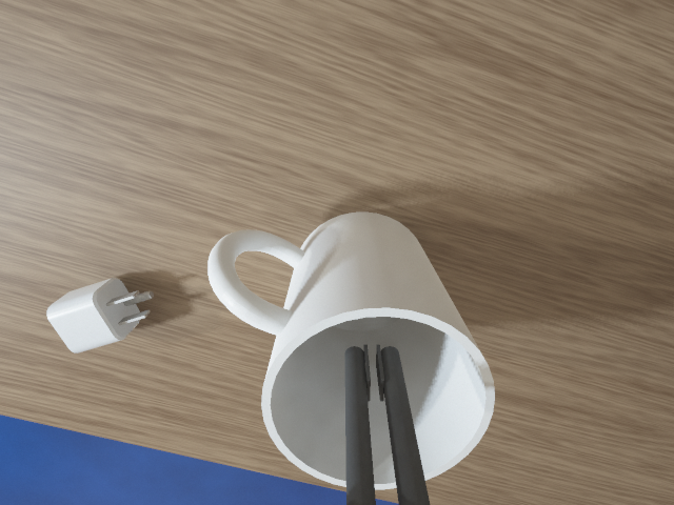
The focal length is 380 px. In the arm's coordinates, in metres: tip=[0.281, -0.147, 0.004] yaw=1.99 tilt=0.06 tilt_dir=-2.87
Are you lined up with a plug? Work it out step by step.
Plug: at (97, 315)
Where the gripper would land: (359, 259)
Offset right in the image ≈ -0.139 m
Offset up in the image ≈ -0.020 m
Image right, in the arm's axes = (cos(yaw), sin(yaw)) = (cos(1.99), sin(1.99)) = (-0.407, 0.913)
Image up, in the arm's axes = (-sin(yaw), cos(yaw)) = (-0.913, -0.407)
Move = offset right × image right + offset up × image up = -0.139 × (-0.407, 0.913) + (-0.020) × (-0.913, -0.407) = (0.075, -0.119) m
Target = tip + move = (0.281, -0.147) + (0.075, -0.119) = (0.356, -0.266) m
Length of the move = √(0.075² + (-0.119)²) = 0.141 m
Lined up (within 0.02 m)? 0.141 ≥ 0.02, so no
